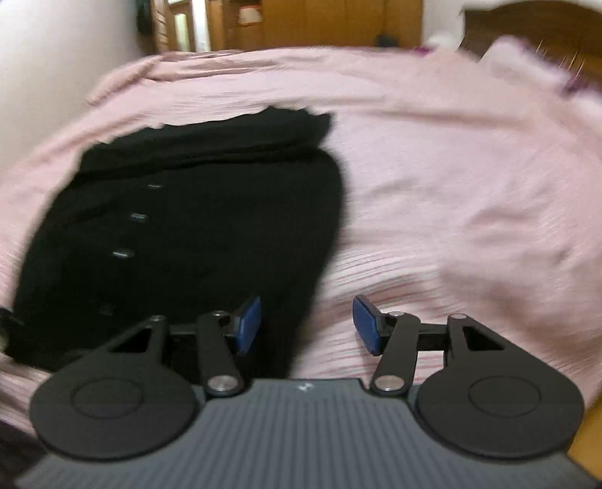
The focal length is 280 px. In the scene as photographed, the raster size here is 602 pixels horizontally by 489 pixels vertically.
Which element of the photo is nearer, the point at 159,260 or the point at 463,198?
the point at 159,260

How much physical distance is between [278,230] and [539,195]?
0.360 meters

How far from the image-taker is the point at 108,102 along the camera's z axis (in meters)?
0.869

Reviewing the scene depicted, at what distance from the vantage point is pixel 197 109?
1.869 feet

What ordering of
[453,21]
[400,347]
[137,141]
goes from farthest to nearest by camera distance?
[453,21] → [137,141] → [400,347]

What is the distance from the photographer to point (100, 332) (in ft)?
0.668

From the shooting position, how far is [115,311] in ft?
0.714

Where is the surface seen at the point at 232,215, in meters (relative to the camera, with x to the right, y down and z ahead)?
(-0.070, -0.030, 0.288)

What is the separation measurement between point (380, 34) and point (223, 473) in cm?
320.6

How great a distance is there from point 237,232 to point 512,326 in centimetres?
26.2

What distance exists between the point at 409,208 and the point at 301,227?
0.117m

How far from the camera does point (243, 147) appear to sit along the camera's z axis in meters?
0.382

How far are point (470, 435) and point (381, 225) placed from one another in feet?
0.792

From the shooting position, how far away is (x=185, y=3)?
2.328 metres

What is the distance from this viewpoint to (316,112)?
50.0cm

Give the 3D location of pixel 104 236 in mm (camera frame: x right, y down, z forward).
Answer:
(-221, -7, 270)

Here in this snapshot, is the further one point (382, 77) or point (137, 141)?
point (382, 77)

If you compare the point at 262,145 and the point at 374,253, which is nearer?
the point at 374,253

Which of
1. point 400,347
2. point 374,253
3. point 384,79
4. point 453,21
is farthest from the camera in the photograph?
point 453,21

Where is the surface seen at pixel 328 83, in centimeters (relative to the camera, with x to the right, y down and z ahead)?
(7.0, -41.6, 66.7)

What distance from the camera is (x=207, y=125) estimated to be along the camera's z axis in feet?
1.521

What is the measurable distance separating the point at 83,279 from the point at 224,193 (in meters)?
0.186

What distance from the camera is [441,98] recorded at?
0.571m
